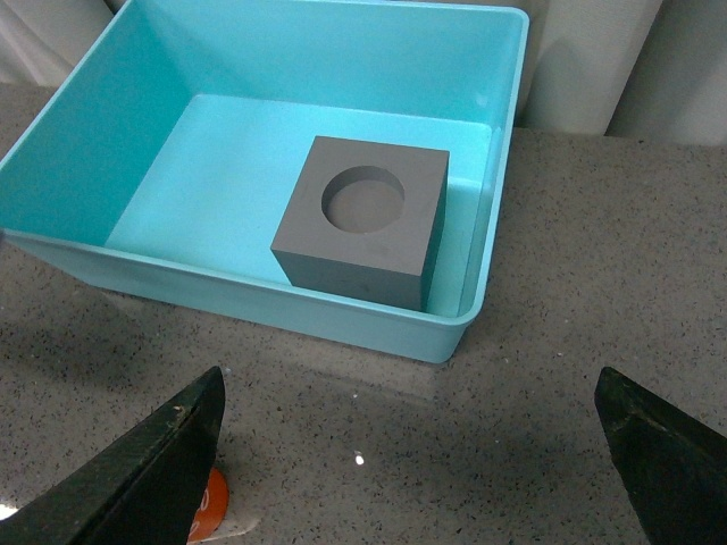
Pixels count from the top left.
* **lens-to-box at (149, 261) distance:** 248 mm.
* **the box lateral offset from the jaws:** Left: 127 mm.
